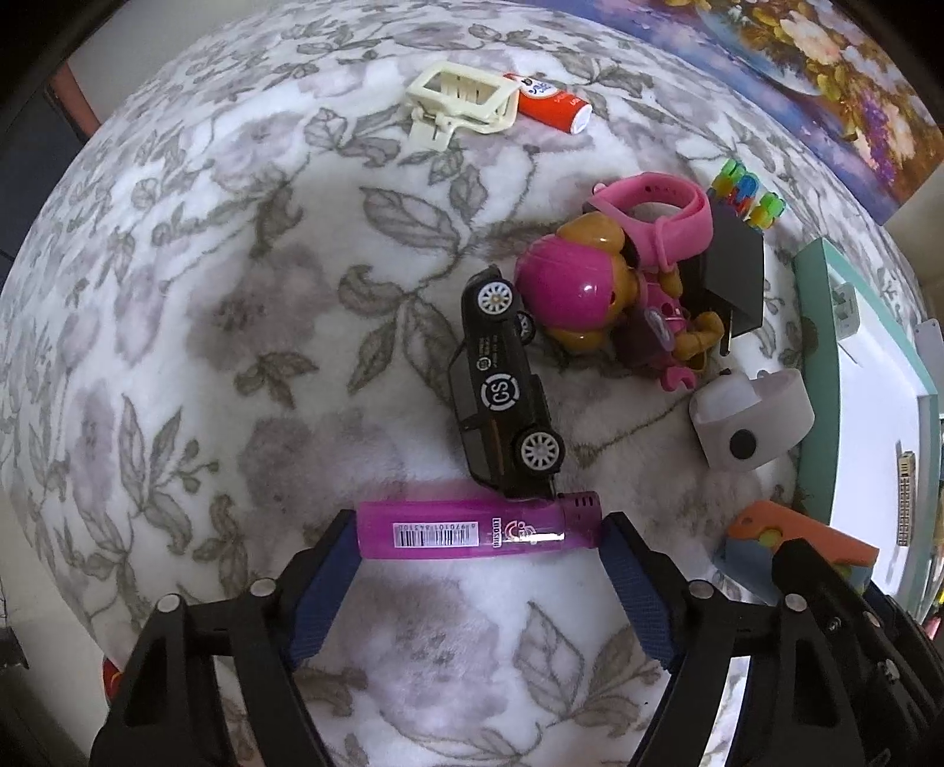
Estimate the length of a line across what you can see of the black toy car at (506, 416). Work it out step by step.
Actual size ≈ 6.4 cm
Endpoints: (472, 276), (526, 497)
Size in the image = sqrt((526 - 472)^2 + (497 - 276)^2) = 228 px
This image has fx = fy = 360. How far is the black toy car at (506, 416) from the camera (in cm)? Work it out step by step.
Depth = focal length * actual size / size in the image = 360 * 6.4 / 228 = 10.1 cm
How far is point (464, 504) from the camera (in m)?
0.110
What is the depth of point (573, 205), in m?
0.140
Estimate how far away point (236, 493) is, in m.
0.113
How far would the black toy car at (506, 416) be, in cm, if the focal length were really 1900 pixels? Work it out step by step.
Depth = focal length * actual size / size in the image = 1900 * 6.4 / 228 = 53.3 cm
